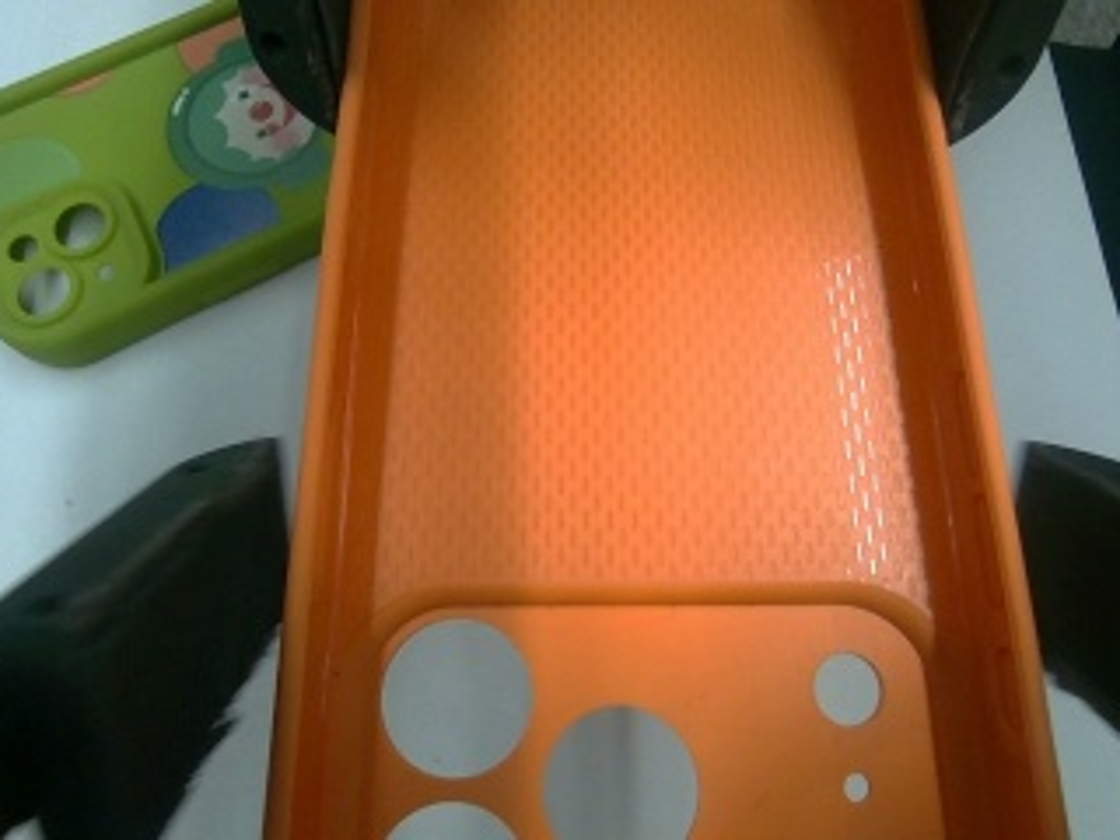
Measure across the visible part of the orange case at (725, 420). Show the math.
Physical size ≈ 7.4 cm
Edge pixels: (309, 420), (995, 420)
Apparent size = 995 - 309 = 686 px
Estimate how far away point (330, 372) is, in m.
0.084
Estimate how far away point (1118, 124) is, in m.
0.288
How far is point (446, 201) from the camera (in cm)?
10.5
